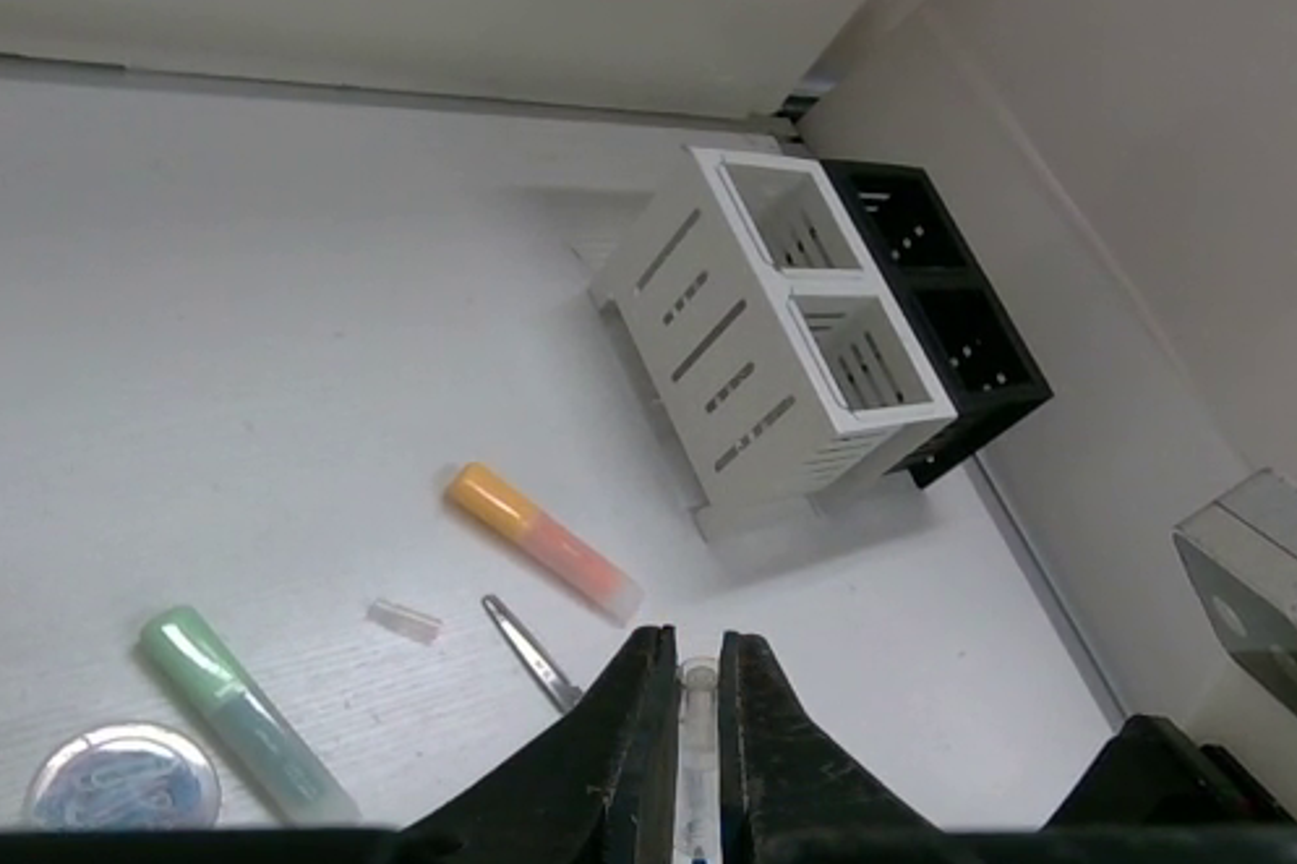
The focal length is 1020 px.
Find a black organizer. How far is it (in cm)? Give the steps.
Pixel: (987, 369)
Opposite edges: (911, 167), (978, 449)
Span in pixels = √((978 − 911)² + (449 − 167)²) = 290 px
Physical span ≈ 19.9 cm
Depth = focal length × physical span ÷ span in pixels = 1020 × 19.9 ÷ 290 = 70.0 cm
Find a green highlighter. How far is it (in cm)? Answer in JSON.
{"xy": [189, 653], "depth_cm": 41.4}
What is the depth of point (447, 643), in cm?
49.6
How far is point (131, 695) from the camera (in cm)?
40.9
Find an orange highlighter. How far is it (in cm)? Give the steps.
Pixel: (478, 486)
Opposite edges: (457, 476), (638, 604)
Span in pixels = √((638 − 457)² + (604 − 476)²) = 222 px
Physical span ≈ 11.8 cm
Depth = focal length × physical span ÷ span in pixels = 1020 × 11.8 ÷ 222 = 54.2 cm
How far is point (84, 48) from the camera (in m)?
0.537
